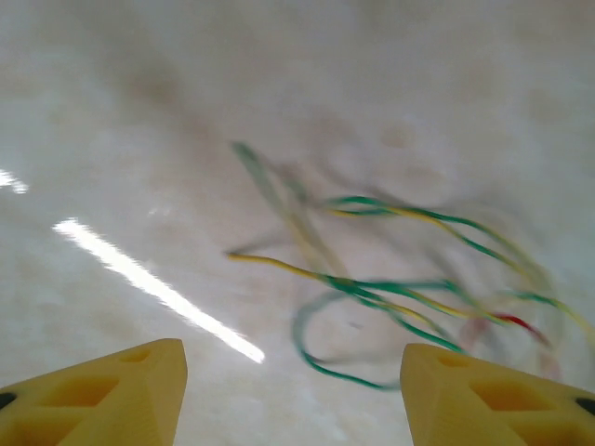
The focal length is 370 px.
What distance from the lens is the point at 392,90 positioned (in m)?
0.176

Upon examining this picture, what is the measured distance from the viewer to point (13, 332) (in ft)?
0.542

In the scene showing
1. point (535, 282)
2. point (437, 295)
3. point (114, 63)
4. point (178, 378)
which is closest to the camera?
point (178, 378)

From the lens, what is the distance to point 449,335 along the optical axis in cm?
24.4

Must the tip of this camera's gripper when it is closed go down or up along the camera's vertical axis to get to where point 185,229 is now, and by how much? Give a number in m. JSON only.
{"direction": "up", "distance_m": 0.032}

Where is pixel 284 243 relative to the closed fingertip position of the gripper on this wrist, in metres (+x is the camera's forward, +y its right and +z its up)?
(0.094, -0.005, 0.025)

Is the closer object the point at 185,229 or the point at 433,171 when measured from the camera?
the point at 185,229

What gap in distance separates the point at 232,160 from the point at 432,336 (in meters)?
0.173

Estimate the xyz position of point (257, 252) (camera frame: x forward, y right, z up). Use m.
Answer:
(0.185, -0.017, -0.013)

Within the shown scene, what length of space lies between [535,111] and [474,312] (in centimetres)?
12.9

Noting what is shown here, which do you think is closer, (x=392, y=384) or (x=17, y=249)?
(x=17, y=249)

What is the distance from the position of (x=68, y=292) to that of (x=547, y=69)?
268 mm

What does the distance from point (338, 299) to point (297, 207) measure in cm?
6.2

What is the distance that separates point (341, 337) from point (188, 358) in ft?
0.291

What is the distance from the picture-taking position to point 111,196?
0.515 feet

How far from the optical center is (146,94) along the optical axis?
0.148 m

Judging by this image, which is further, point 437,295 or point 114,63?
point 437,295

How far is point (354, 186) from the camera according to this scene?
0.187m

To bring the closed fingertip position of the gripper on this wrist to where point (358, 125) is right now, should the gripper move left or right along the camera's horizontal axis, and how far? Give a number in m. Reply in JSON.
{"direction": "right", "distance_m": 0.032}

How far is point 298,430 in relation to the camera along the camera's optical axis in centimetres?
23.6

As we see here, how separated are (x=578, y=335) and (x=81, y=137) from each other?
0.362 meters

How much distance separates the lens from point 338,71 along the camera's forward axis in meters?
0.166

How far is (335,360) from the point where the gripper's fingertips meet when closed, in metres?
0.141

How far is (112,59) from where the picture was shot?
140mm

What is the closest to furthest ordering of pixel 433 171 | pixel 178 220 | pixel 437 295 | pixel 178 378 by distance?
pixel 178 378 → pixel 178 220 → pixel 433 171 → pixel 437 295

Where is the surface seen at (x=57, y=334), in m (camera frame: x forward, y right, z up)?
(0.171, -0.111, -0.051)

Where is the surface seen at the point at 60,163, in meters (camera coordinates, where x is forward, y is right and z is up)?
(0.148, -0.094, 0.025)
